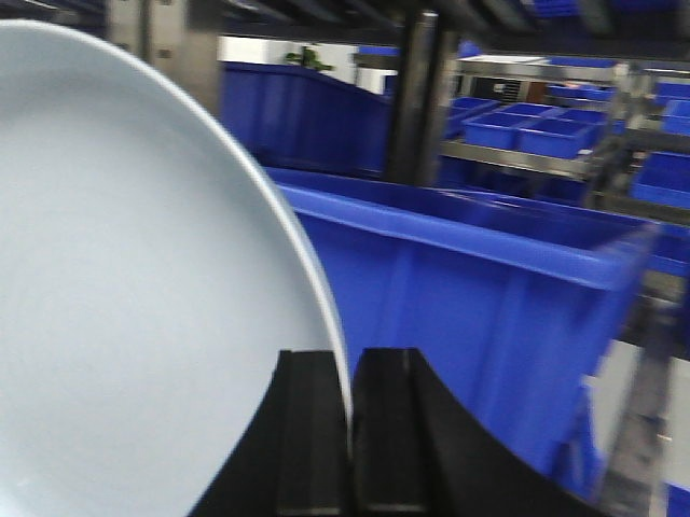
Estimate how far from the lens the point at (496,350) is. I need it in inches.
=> 11.9 in
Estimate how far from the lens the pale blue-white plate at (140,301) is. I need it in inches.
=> 6.1 in
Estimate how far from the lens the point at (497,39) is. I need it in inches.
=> 38.2 in
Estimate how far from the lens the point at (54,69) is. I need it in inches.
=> 5.5 in
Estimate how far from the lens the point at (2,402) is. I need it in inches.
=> 6.6 in
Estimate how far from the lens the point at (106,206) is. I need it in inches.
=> 6.0 in
